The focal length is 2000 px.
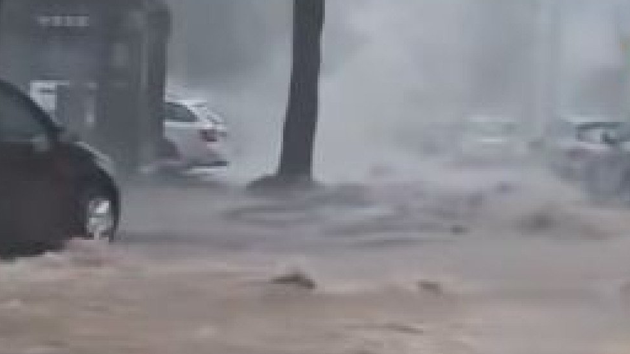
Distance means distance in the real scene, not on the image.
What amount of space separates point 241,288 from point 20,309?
1757mm

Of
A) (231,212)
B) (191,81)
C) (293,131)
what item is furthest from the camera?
(191,81)

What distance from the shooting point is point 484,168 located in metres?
38.8

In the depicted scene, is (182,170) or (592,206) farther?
(182,170)

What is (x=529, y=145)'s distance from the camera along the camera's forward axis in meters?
40.4

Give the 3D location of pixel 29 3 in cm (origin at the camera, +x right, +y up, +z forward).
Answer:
(-383, 233, 2670)

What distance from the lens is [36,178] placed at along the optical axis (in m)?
12.9

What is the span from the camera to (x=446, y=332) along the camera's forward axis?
10.2 metres

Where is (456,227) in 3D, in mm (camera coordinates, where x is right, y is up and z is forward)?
(1325, -476, 18725)

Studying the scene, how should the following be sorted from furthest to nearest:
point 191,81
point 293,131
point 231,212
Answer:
point 191,81, point 293,131, point 231,212

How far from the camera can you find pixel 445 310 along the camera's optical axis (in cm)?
1122

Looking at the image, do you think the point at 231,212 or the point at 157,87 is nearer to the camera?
the point at 231,212

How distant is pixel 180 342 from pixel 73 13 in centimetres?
1761

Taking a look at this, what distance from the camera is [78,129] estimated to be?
86.5 ft

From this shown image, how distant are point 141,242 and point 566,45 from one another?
38.3 m

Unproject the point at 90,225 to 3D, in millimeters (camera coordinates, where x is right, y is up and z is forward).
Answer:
(-1526, -331, 13575)

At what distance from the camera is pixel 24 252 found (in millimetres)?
12833

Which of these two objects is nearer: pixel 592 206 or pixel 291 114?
pixel 592 206

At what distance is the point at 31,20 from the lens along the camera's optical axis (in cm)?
2680

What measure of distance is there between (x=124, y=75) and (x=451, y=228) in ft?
28.2

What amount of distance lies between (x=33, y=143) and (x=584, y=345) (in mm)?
4629

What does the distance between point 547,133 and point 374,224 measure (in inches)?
859

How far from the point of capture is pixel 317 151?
43460 millimetres
